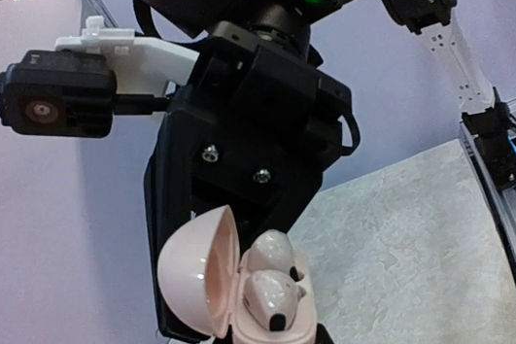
| distance from camera to the pink charging case | 3 inches. |
